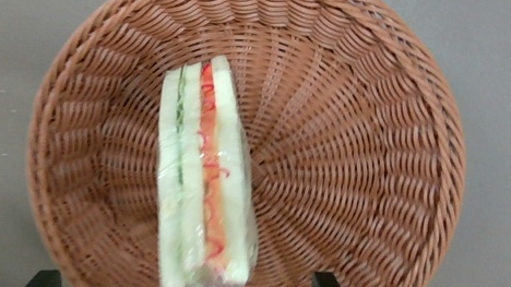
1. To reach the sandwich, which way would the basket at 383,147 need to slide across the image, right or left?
Left
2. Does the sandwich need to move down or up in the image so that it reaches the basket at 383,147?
Up
